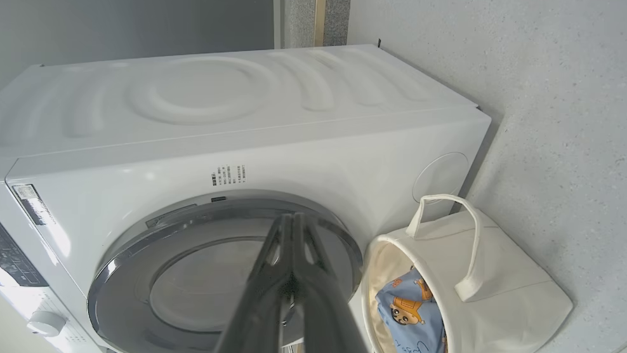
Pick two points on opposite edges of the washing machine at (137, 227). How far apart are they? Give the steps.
Real span ≈ 84.4 cm
Edge pixels: (27, 325), (343, 46)
Apparent span = √((343 − 27)² + (325 − 46)²) = 422 px
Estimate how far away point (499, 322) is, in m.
0.413
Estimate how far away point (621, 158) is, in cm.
35.8
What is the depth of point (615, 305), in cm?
37.4
